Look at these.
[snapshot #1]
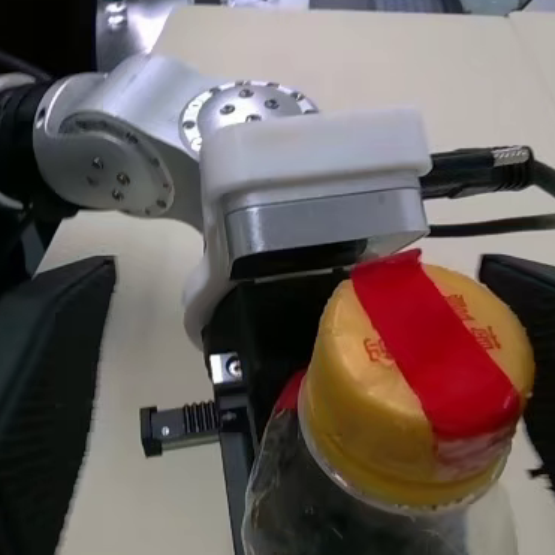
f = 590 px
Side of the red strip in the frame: right.
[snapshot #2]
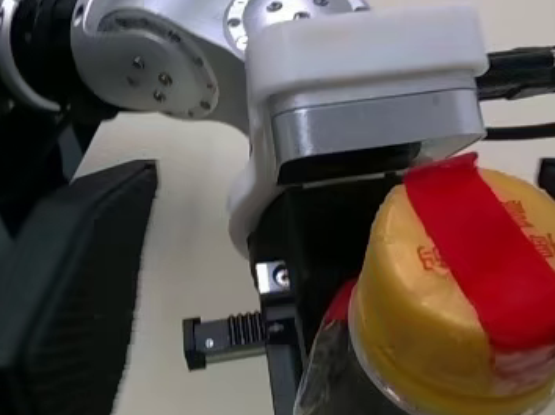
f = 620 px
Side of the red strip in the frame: right.
